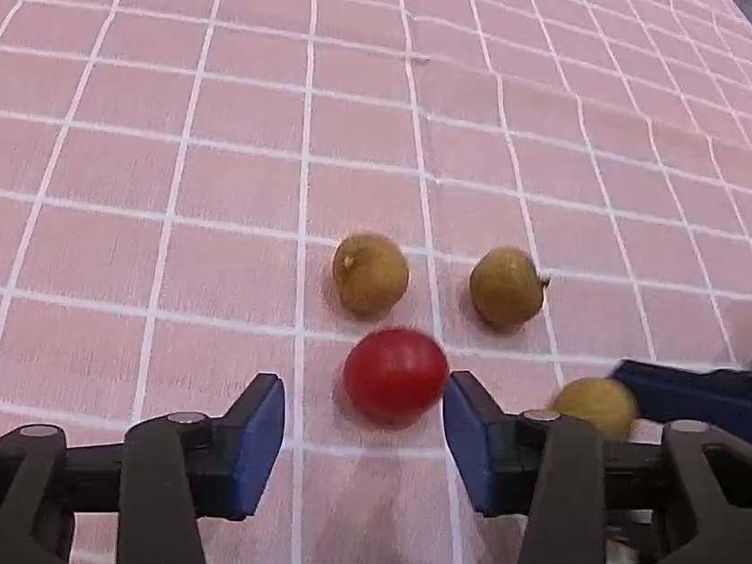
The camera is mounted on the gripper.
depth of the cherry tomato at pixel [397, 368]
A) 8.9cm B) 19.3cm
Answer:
B
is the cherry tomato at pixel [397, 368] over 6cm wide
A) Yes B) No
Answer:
B
